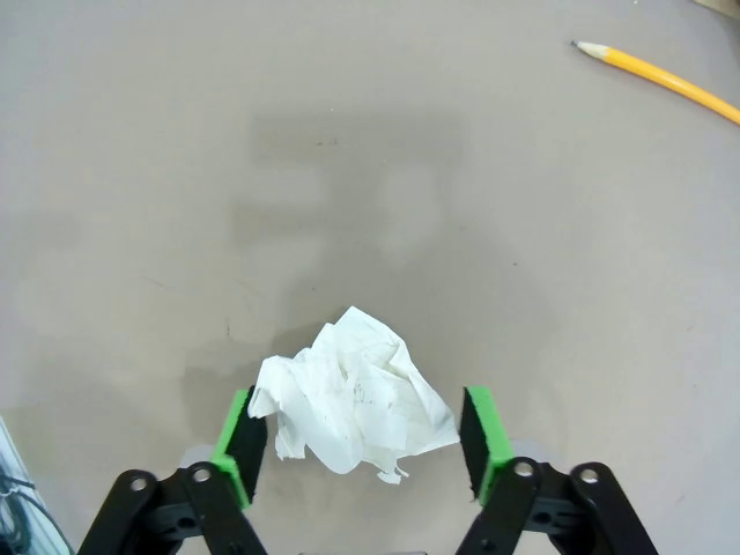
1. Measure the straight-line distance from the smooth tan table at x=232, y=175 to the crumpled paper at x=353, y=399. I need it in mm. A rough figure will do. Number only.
91
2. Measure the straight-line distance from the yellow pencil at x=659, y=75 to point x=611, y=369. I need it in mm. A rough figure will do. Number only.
140
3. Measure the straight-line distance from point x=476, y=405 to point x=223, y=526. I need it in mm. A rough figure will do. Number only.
78
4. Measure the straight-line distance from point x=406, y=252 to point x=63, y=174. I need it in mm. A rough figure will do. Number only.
150
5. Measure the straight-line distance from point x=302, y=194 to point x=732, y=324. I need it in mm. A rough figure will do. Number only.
238
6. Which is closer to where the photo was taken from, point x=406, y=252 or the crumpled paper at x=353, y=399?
crumpled paper at x=353, y=399
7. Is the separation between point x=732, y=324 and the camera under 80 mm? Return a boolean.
False
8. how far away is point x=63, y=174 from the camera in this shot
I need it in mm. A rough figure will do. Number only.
141
